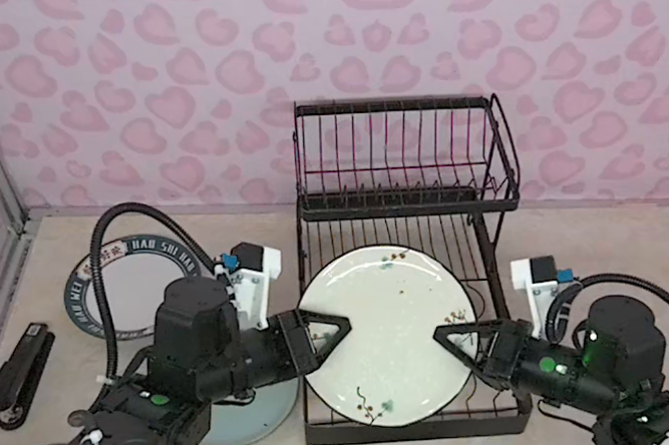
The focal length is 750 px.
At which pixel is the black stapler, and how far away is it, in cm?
(12, 392), 96.9 cm
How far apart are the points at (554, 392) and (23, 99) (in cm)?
85.0
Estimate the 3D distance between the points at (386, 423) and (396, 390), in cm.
3.8
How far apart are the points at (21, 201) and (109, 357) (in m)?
0.656
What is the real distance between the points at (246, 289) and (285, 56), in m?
0.433
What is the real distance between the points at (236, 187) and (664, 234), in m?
0.698
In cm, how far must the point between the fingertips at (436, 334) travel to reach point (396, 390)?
7.7
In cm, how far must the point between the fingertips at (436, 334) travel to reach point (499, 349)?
7.9
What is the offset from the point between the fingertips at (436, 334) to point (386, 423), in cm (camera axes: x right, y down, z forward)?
-5.7, 8.9, -4.1
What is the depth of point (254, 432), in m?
0.948
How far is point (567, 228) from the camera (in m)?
1.213
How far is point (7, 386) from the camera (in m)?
0.964
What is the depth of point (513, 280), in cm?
79.2
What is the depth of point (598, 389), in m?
0.717
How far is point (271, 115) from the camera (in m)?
1.131
